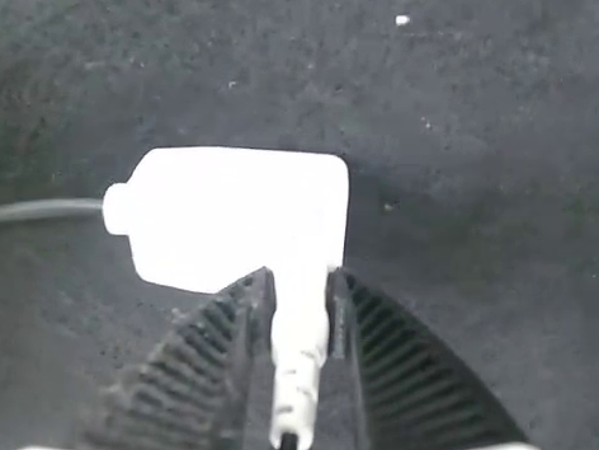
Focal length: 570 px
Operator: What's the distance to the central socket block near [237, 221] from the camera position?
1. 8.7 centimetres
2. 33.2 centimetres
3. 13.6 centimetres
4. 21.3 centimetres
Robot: 3. 13.6 centimetres
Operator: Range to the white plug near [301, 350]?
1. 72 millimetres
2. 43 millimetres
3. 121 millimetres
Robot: 3. 121 millimetres
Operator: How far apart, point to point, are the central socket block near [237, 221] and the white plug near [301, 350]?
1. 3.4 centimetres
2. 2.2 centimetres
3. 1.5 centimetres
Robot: 1. 3.4 centimetres
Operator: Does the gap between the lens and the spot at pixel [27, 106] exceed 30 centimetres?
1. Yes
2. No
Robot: 2. No
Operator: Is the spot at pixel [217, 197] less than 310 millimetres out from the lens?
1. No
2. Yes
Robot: 2. Yes
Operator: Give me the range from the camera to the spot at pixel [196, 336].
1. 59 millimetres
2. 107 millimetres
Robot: 2. 107 millimetres
